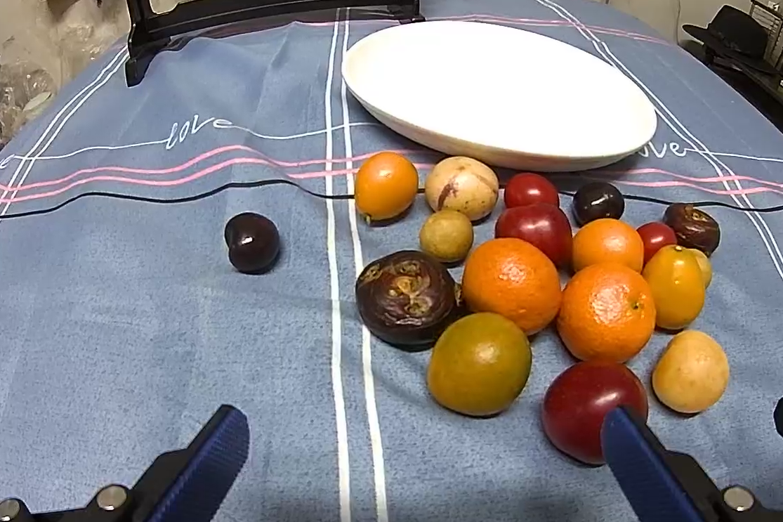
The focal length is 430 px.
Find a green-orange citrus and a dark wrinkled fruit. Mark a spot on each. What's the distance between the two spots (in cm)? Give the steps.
Green-orange citrus: pixel (479, 364), depth ~ 15.1 cm
Dark wrinkled fruit: pixel (406, 298), depth ~ 18.0 cm
Offset in the image plane ~ 3.5 cm
Depth offset = 18.0 - 15.1 = 2.9 cm
Straight-line distance = sqrt(offset in the image plane**2 + depth offset**2) = sqrt(3.5**2 + 2.9**2) = 4.5 cm
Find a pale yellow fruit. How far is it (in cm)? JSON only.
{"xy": [689, 371], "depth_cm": 15.6}
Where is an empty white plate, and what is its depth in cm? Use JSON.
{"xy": [497, 94], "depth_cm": 34.0}
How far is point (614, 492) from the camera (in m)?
0.146
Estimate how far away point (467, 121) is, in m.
0.304
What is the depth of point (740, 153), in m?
0.319
